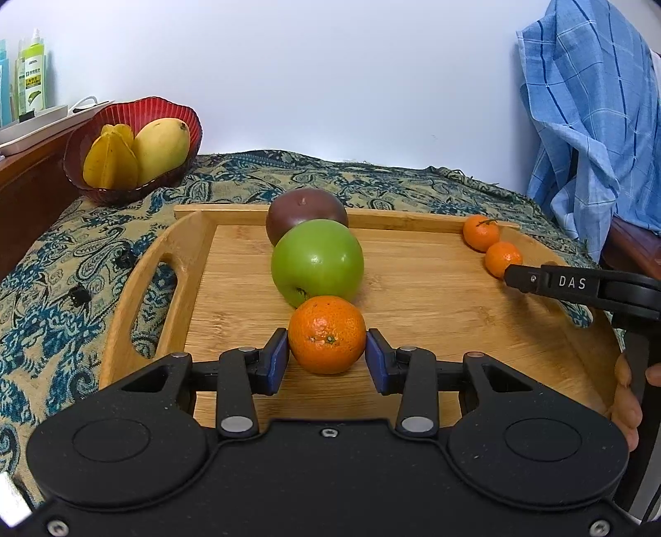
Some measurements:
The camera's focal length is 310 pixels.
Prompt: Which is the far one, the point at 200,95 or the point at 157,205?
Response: the point at 200,95

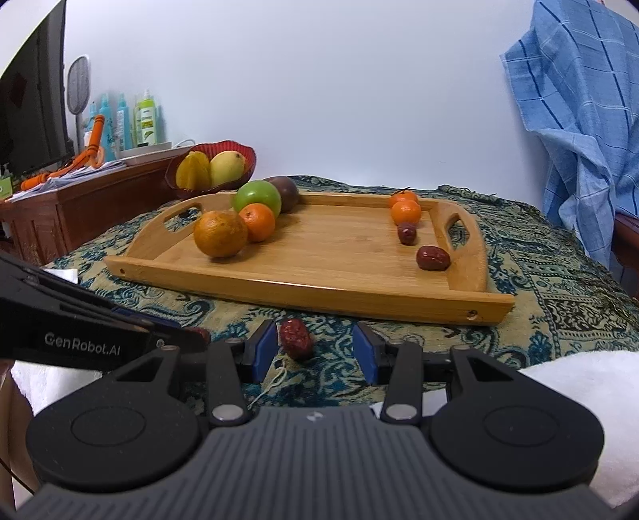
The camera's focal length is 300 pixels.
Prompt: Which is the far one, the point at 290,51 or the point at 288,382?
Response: the point at 290,51

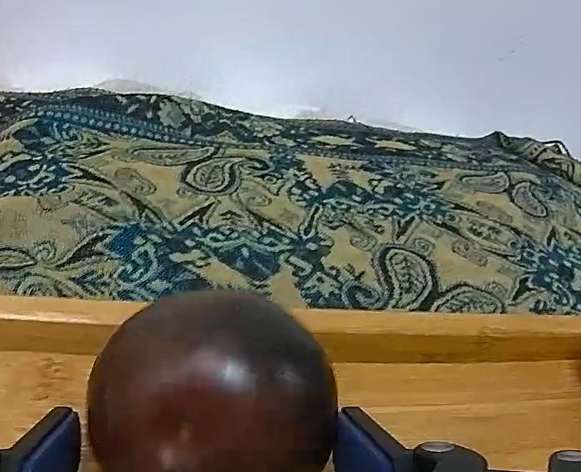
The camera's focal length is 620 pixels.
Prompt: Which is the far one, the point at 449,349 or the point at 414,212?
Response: the point at 414,212

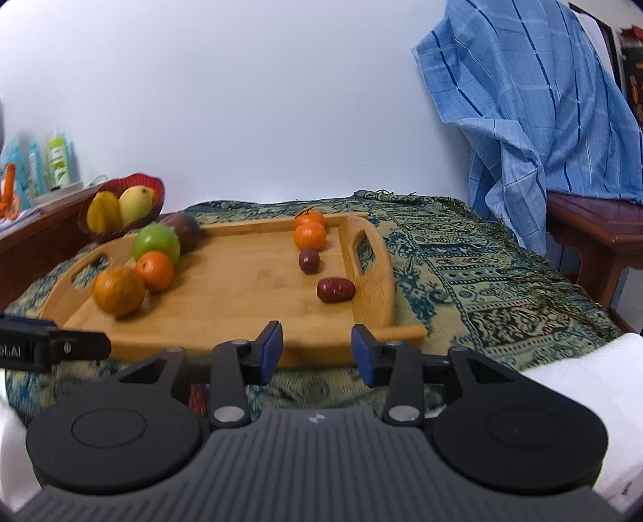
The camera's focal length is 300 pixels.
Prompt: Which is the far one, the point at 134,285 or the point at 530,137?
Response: the point at 530,137

